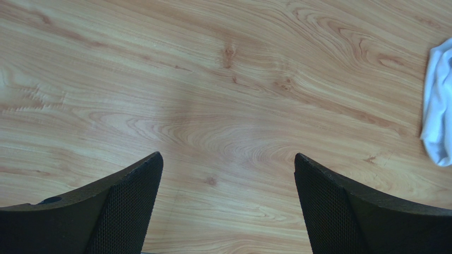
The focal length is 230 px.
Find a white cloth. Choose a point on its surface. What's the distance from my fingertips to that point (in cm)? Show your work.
Where the fingertips would meet: pixel (228, 158), depth ≈ 14.9 cm
White cloth: pixel (436, 117), depth ≈ 38.7 cm
Ahead = object depth − fingertip depth = 38.7 − 14.9 = 23.8 cm
Right of the fingertips ≈ 35.6 cm
Down from the fingertips ≈ -3.9 cm
Total distance = √(ahead² + right² + down²) = √(23.8² + 35.6² + (-3.9)²) = 43.0 cm
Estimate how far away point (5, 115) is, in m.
0.25
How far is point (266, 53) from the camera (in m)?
0.31
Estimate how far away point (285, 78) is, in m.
0.32
